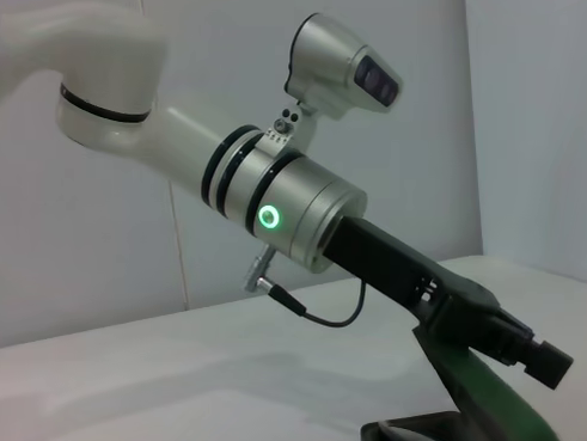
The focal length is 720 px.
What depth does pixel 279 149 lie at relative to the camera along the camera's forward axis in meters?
0.451

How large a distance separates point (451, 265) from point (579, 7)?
340 mm

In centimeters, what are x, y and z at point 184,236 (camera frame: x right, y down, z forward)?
(-12.1, 1.7, 81.4)

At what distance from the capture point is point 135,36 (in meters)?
0.425

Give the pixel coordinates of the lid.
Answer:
(519, 427)

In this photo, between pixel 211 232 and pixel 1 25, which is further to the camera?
pixel 211 232

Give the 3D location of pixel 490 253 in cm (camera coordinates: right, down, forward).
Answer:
(25.0, 4.2, 90.9)

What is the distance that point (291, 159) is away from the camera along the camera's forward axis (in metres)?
0.451

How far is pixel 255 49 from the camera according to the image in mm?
795

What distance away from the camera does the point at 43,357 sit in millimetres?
715

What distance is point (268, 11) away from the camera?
79.0 centimetres

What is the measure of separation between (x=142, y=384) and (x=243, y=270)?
0.248 m

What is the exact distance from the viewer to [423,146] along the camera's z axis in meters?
0.894

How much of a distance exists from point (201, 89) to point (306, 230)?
15.57 inches

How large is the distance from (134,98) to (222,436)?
241 mm

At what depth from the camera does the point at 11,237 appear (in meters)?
0.751

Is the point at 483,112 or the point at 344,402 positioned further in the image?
the point at 483,112

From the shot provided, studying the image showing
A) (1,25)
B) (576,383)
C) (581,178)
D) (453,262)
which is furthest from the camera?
(453,262)
